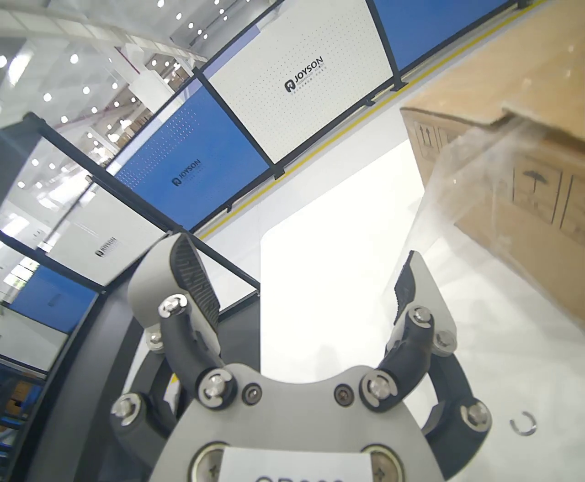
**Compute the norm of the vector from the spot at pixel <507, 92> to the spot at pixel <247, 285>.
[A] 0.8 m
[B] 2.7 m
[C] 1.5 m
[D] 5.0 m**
C

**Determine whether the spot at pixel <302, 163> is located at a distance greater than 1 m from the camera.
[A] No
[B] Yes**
B

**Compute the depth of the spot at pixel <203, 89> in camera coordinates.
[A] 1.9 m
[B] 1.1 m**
A

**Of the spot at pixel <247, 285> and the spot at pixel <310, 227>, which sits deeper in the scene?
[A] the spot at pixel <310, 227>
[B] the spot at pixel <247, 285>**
B

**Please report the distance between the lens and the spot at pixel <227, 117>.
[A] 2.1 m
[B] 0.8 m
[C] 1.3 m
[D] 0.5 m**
A

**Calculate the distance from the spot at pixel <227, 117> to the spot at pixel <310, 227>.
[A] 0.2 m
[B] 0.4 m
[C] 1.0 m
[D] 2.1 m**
D

